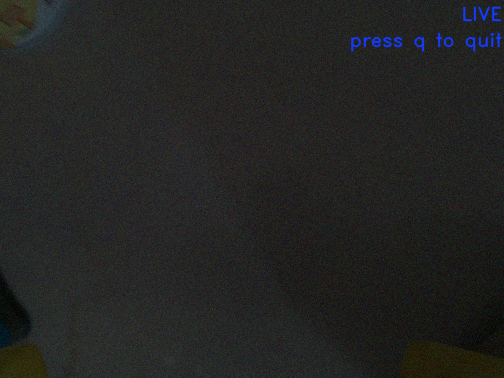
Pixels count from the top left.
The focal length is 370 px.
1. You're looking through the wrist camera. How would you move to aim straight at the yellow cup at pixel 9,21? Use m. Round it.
0.10 m to the left and 0.08 m up, then it's aligned.
